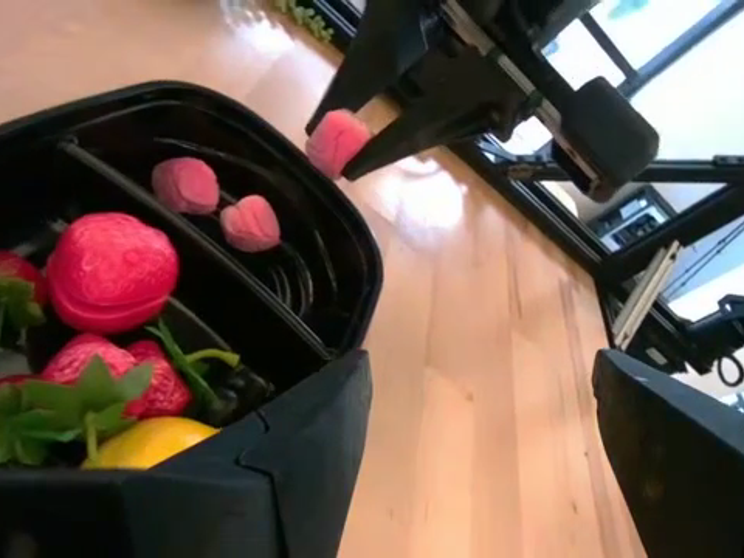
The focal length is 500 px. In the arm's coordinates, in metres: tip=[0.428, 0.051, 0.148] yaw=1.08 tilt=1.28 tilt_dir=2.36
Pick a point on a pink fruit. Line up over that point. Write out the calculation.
Pink fruit: at (113, 264)
Going straight down, the gripper lands at: (181, 543)
Error right in the picture: about -0.069 m
Error up in the picture: about 0.069 m
Picture right, in the arm's axes = (cos(yaw), sin(yaw)) = (cos(1.08), sin(1.08)) = (0.471, 0.882)
Picture up, in the arm's axes = (-sin(yaw), cos(yaw)) = (-0.882, 0.471)
Move = error right * picture right + error up * picture up = -0.069 * (0.471, 0.882) + 0.069 * (-0.882, 0.471) = (-0.093, -0.028) m
Goal = tip + move = (0.428, 0.051) + (-0.093, -0.028) = (0.335, 0.023) m
Distance to move = sqrt((-0.093)^2 + (-0.028)^2) = 0.097 m
Lined up already (within 0.02 m)? 0.097 >= 0.02, so no
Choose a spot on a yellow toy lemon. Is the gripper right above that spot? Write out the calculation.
Yellow toy lemon: at (158, 436)
Going straight down, the gripper lands at: (181, 543)
Error right in the picture: about -0.030 m
Error up in the picture: about 0.016 m
Picture right, in the arm's axes = (cos(yaw), sin(yaw)) = (cos(1.08), sin(1.08)) = (0.471, 0.882)
Picture up, in the arm's axes = (-sin(yaw), cos(yaw)) = (-0.882, 0.471)
Move = error right * picture right + error up * picture up = -0.030 * (0.471, 0.882) + 0.016 * (-0.882, 0.471) = (-0.028, -0.019) m
Goal = tip + move = (0.428, 0.051) + (-0.028, -0.019) = (0.400, 0.032) m
Distance to move = sqrt((-0.028)^2 + (-0.019)^2) = 0.034 m
Lined up (within 0.02 m)? 0.034 >= 0.02, so no
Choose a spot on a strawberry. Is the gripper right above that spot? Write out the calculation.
Strawberry: at (165, 397)
Going straight down, the gripper lands at: (181, 543)
Error right in the picture: about -0.032 m
Error up in the picture: about 0.034 m
Picture right, in the arm's axes = (cos(yaw), sin(yaw)) = (cos(1.08), sin(1.08)) = (0.471, 0.882)
Picture up, in the arm's axes = (-sin(yaw), cos(yaw)) = (-0.882, 0.471)
Move = error right * picture right + error up * picture up = -0.032 * (0.471, 0.882) + 0.034 * (-0.882, 0.471) = (-0.045, -0.012) m
Goal = tip + move = (0.428, 0.051) + (-0.045, -0.012) = (0.383, 0.039) m
Distance to move = sqrt((-0.045)^2 + (-0.012)^2) = 0.047 m
Lined up (within 0.02 m)? 0.047 >= 0.02, so no
